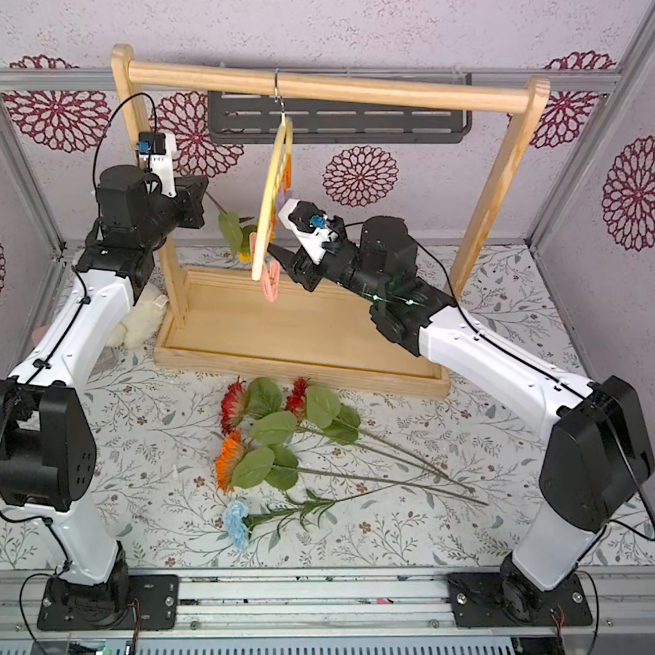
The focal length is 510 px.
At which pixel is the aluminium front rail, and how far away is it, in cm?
(630, 600), 77.5 cm
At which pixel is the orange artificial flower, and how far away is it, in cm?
(239, 465), 81.8 cm
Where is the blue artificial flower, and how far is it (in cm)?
(237, 521), 78.8 cm
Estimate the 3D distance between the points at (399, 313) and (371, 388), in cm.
39.0
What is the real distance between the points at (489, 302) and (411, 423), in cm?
36.3
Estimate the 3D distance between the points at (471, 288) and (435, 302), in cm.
59.5
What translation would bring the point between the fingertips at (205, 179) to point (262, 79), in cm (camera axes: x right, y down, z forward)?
9.7, -8.2, -19.9
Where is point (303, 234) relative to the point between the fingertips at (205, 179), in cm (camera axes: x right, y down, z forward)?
15.0, 11.1, -18.3
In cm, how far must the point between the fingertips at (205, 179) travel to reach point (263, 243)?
28.6
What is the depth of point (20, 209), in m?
1.137
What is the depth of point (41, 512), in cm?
52.4
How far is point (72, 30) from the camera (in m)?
0.897
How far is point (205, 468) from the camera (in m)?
0.888
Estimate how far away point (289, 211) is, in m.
0.643
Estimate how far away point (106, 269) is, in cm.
61.9
